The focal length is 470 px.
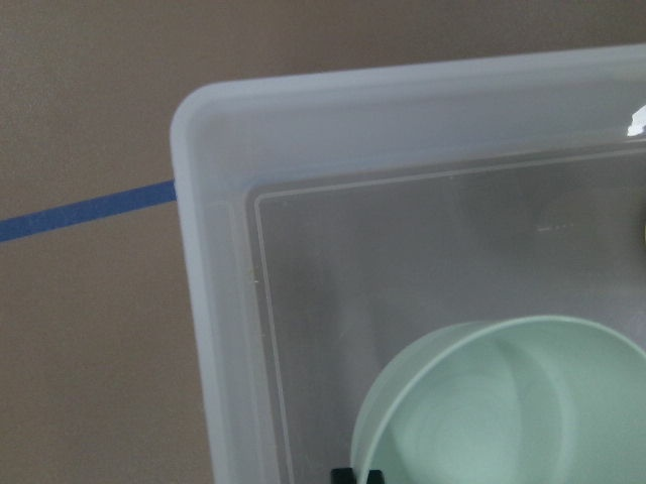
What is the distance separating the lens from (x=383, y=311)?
23.3cm

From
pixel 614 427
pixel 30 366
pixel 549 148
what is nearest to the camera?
pixel 614 427

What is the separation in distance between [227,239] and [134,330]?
0.212 ft

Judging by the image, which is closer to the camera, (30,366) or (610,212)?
(30,366)

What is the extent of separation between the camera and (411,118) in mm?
170

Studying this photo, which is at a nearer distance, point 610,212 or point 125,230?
point 125,230

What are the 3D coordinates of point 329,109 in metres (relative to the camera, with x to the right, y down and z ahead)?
(0.002, -0.043, 0.149)

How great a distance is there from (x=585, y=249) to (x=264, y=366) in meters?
0.17

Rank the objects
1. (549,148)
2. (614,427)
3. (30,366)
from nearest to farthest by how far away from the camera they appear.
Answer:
(614,427) → (30,366) → (549,148)

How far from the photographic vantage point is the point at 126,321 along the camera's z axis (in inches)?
8.78

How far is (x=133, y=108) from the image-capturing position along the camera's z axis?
9.01 inches

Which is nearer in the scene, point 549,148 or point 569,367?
point 569,367

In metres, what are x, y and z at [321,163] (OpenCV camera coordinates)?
(-0.001, -0.039, 0.223)

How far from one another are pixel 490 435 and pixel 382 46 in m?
0.20

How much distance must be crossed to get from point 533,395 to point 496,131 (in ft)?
0.39

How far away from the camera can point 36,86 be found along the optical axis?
0.740ft

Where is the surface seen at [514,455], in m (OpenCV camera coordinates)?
(0.087, 0.096, 0.214)

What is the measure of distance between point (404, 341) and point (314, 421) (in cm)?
5.9

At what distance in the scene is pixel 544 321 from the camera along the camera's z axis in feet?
0.62

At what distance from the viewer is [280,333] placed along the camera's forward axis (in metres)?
0.23

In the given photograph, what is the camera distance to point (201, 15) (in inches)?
9.22

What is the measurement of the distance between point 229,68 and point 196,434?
0.18 m

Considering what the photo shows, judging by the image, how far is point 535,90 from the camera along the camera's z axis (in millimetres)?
158
